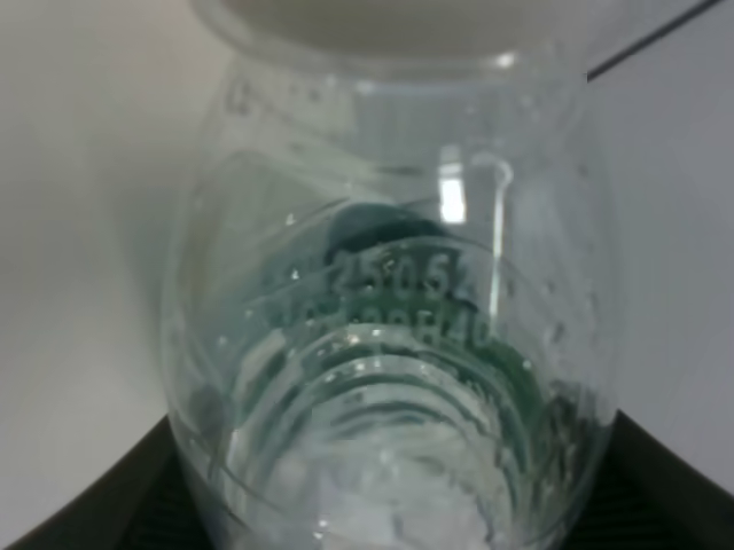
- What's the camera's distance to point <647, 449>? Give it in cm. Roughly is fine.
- Close to 10 cm.
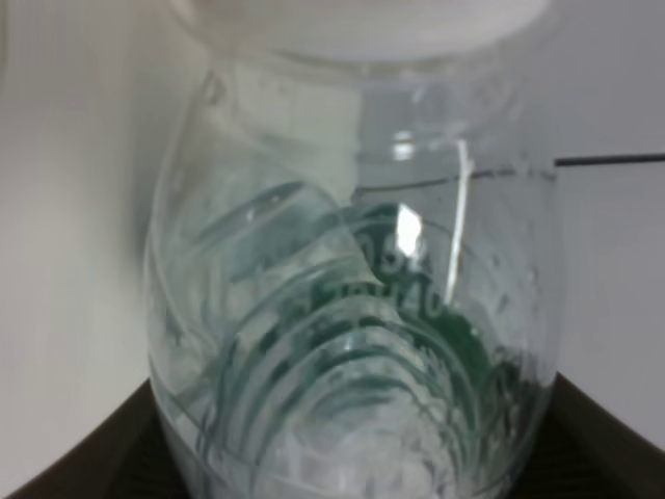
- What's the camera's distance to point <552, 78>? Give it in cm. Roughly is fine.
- Close to 31 cm.
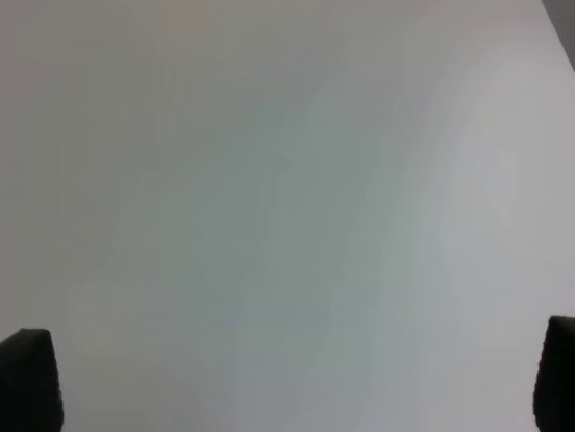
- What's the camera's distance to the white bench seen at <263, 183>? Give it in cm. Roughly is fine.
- Close to 39 cm.
